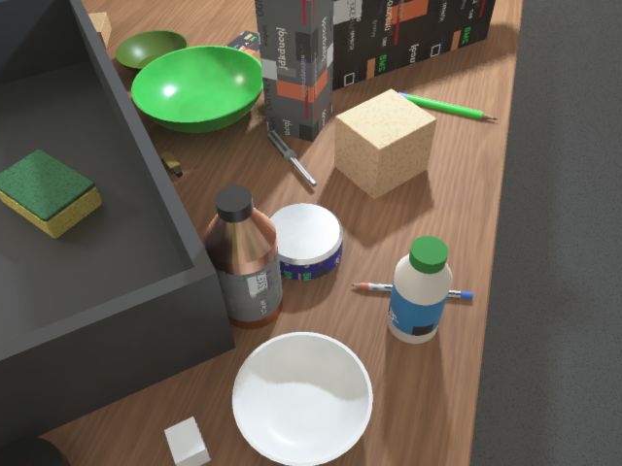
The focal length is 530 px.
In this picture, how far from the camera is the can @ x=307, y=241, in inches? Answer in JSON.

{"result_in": 21.3}

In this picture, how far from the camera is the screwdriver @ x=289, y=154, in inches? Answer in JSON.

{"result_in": 26.0}

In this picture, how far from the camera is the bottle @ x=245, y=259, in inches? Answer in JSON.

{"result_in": 17.1}

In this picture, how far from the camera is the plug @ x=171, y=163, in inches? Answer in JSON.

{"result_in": 25.9}

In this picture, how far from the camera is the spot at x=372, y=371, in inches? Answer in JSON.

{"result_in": 19.0}

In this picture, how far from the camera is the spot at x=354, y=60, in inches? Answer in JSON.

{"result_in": 29.6}

